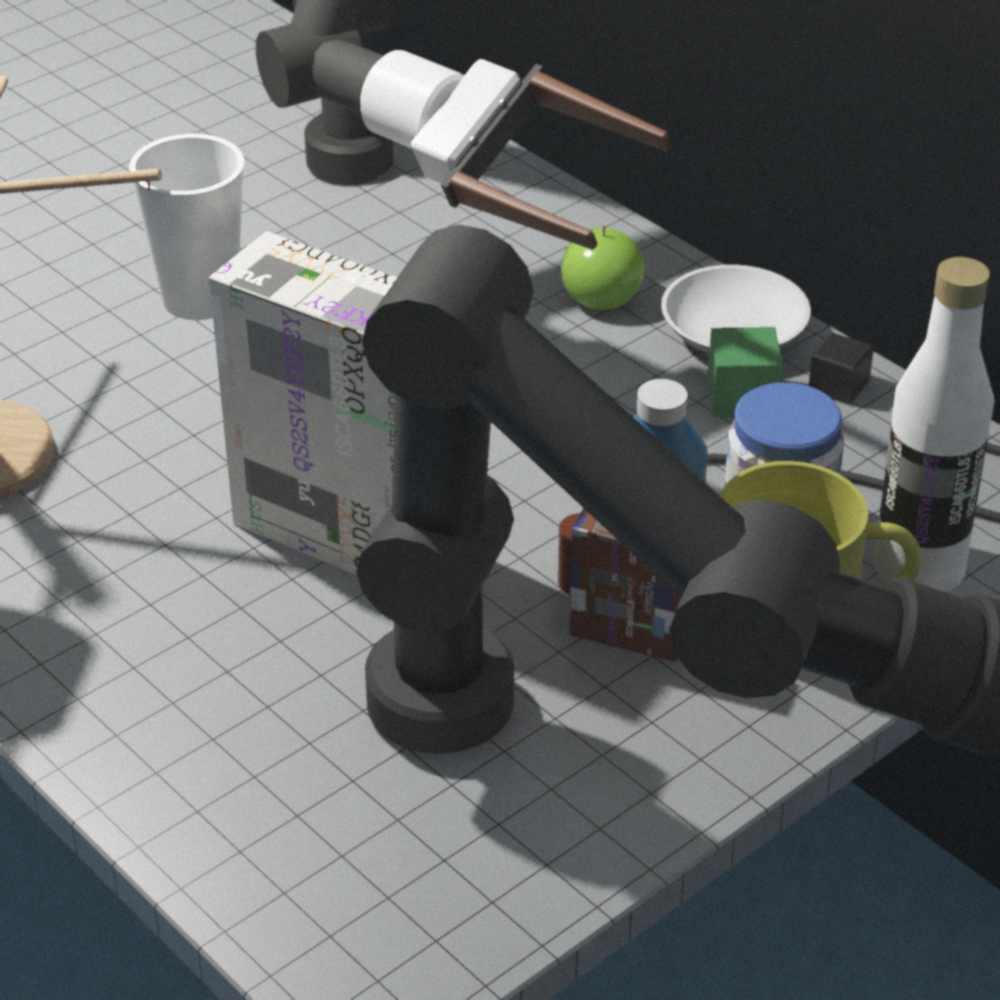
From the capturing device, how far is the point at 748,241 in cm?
218.4

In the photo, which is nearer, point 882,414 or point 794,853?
point 882,414

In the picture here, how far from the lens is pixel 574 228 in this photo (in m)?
1.48

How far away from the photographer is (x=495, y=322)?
1.21m

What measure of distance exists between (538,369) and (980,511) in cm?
47.7

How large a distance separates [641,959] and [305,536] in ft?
2.90

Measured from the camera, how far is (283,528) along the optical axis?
1.53 m

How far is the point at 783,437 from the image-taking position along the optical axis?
147.7 centimetres

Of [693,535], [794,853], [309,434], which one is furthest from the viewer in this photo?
[794,853]

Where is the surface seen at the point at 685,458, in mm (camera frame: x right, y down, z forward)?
(114, -26, 1437)

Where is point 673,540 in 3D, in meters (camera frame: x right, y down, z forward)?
(0.087, 0.020, 1.168)

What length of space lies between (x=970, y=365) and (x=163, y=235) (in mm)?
508

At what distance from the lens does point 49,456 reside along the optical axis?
1603mm

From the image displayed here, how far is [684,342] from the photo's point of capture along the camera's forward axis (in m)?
1.72

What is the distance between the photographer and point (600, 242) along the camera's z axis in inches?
67.68

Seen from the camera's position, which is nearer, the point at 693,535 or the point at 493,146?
the point at 693,535

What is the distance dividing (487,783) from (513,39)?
44.66 inches

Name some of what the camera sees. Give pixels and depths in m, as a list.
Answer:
- bottle (940,435): 1.422 m
- cup (190,216): 1.457 m
